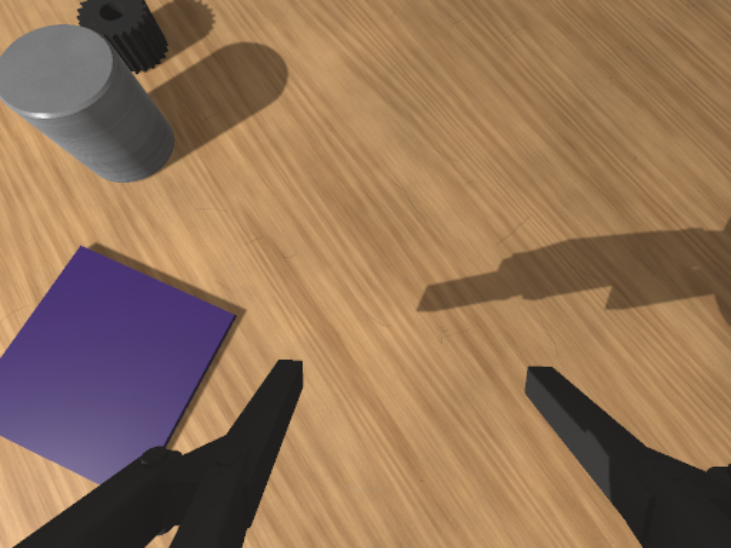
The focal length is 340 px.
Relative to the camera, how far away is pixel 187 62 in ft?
0.681

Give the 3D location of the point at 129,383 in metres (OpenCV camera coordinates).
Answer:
(-0.107, 0.050, 0.155)

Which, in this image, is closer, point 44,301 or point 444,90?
point 44,301

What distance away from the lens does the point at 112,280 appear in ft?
0.548

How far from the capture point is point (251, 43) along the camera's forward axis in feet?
0.701

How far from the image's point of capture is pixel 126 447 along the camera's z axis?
14.9 centimetres

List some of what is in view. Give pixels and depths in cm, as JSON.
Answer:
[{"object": "tile", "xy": [106, 366], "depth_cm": 15.7}, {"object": "cylinder", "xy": [86, 102], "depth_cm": 13.8}, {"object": "gear", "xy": [126, 32], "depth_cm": 18.3}]

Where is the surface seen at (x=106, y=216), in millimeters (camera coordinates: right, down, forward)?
(-136, -30, 180)

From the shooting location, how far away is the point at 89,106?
0.139 m

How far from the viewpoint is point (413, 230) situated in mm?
186

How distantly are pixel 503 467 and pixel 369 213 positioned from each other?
0.460ft

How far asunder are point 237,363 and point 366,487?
82 millimetres

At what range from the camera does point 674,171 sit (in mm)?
205

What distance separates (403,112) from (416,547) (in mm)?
223

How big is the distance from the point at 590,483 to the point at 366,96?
0.234m

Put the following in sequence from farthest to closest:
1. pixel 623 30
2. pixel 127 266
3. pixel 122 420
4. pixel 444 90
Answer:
pixel 623 30 → pixel 444 90 → pixel 127 266 → pixel 122 420

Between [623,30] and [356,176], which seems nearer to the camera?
[356,176]

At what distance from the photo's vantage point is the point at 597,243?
0.190 meters
